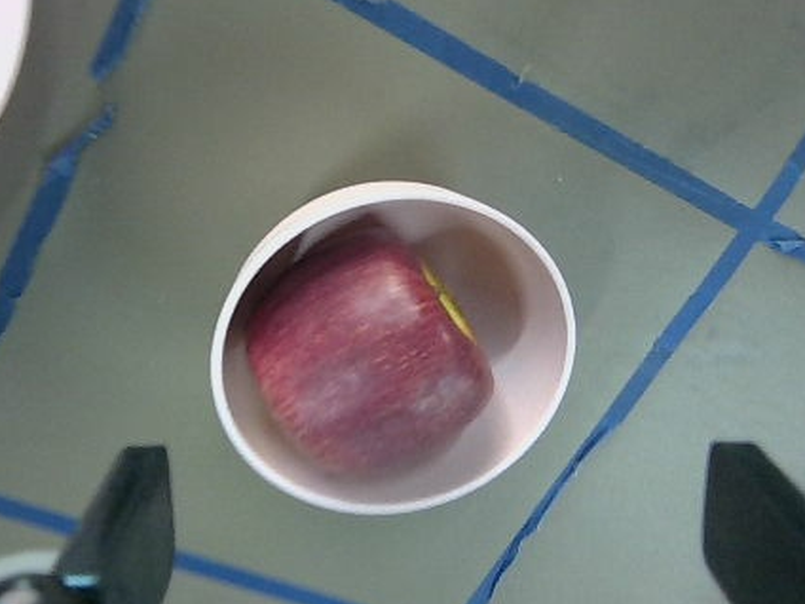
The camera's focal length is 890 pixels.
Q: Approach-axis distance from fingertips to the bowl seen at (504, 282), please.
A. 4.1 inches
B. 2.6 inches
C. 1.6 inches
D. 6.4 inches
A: D. 6.4 inches
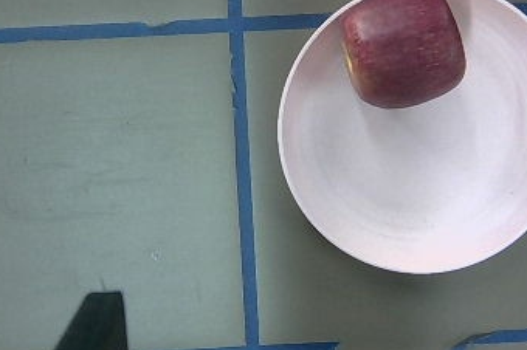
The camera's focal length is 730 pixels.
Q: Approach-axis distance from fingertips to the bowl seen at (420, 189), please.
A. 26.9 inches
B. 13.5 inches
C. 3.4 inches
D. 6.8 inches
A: B. 13.5 inches
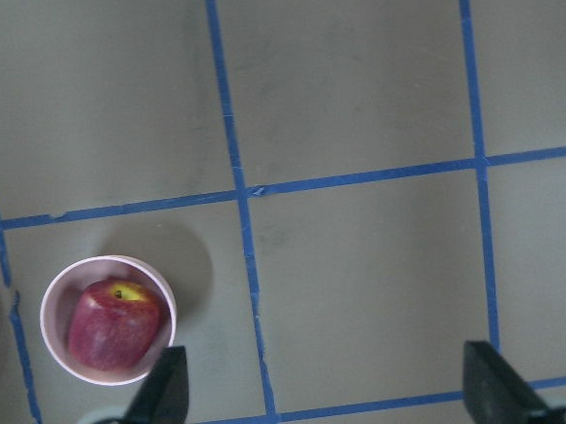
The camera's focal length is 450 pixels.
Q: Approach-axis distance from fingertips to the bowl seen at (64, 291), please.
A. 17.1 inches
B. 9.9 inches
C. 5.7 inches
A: B. 9.9 inches
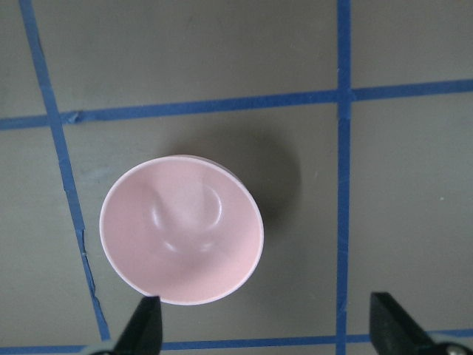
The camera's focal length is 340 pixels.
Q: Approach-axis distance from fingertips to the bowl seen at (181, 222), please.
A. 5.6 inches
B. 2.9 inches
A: A. 5.6 inches
